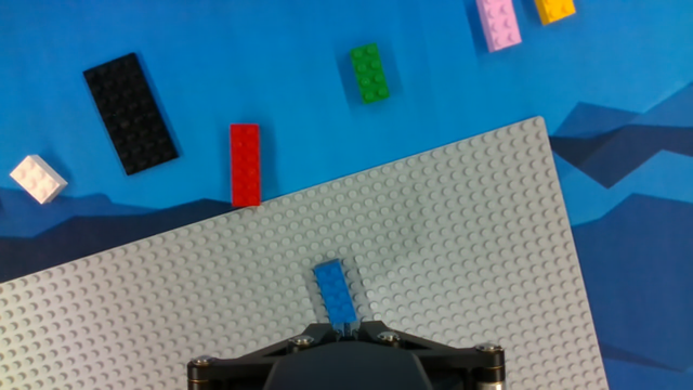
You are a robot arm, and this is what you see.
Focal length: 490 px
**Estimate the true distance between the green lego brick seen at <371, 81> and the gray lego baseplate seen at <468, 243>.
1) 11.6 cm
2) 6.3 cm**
1

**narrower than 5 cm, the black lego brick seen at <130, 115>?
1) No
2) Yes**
2

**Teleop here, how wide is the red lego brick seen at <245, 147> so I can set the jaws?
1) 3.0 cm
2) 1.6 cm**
2

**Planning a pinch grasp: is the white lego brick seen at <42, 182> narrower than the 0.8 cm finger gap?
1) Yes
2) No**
2

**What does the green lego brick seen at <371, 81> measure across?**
1.6 cm

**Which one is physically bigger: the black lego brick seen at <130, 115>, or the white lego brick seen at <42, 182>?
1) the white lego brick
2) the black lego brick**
2

